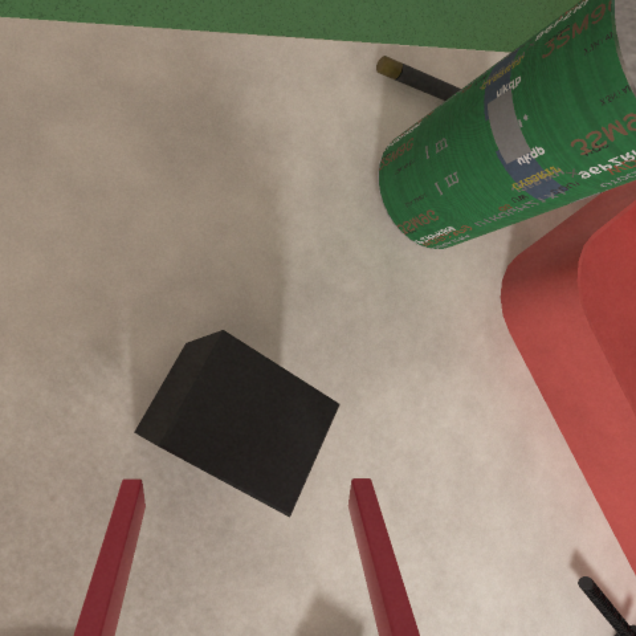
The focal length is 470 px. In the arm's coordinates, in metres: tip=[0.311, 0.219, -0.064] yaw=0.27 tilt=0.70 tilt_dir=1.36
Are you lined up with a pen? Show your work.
Pen: at (415, 78)
Spot straight below the gripper: (242, 490)
Offset right in the image: about 0.117 m
Offset up in the image: about 0.200 m
Image right, in the arm's axes = (cos(yaw), sin(yaw)) = (cos(0.27), sin(0.27)) = (0.964, 0.267)
Image up, in the arm's axes = (-sin(yaw), cos(yaw)) = (-0.267, 0.964)
Move = offset right * image right + offset up * image up = 0.117 * (0.964, 0.267) + 0.200 * (-0.267, 0.964) = (0.059, 0.224) m
Goal = tip + move = (0.311, 0.219) + (0.059, 0.224) = (0.370, 0.443) m
Distance to move = sqrt(0.059^2 + 0.224^2) = 0.232 m
Lined up (within 0.02 m)? 0.232 >= 0.02, so no
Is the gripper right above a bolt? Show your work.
Bolt: at (608, 610)
Spot straight below the gripper: (242, 490)
Offset right in the image: about 0.224 m
Offset up in the image: about -0.085 m
Image right, in the arm's axes = (cos(yaw), sin(yaw)) = (cos(0.27), sin(0.27)) = (0.964, 0.267)
Image up, in the arm's axes = (-sin(yaw), cos(yaw)) = (-0.267, 0.964)
Move = offset right * image right + offset up * image up = 0.224 * (0.964, 0.267) + (-0.085) * (-0.267, 0.964) = (0.239, -0.022) m
Goal = tip + move = (0.311, 0.219) + (0.239, -0.022) = (0.550, 0.197) m
Distance to move = sqrt(0.239^2 + (-0.022)^2) = 0.240 m
Lined up (within 0.02 m)? 0.240 >= 0.02, so no
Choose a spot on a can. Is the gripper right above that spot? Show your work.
Can: at (541, 126)
Spot straight below the gripper: (242, 490)
Offset right in the image: about 0.096 m
Offset up in the image: about 0.122 m
Image right, in the arm's axes = (cos(yaw), sin(yaw)) = (cos(0.27), sin(0.27)) = (0.964, 0.267)
Image up, in the arm's axes = (-sin(yaw), cos(yaw)) = (-0.267, 0.964)
Move = offset right * image right + offset up * image up = 0.096 * (0.964, 0.267) + 0.122 * (-0.267, 0.964) = (0.060, 0.143) m
Goal = tip + move = (0.311, 0.219) + (0.060, 0.143) = (0.371, 0.362) m
Distance to move = sqrt(0.060^2 + 0.143^2) = 0.155 m
Lined up (within 0.02 m)? 0.155 >= 0.02, so no
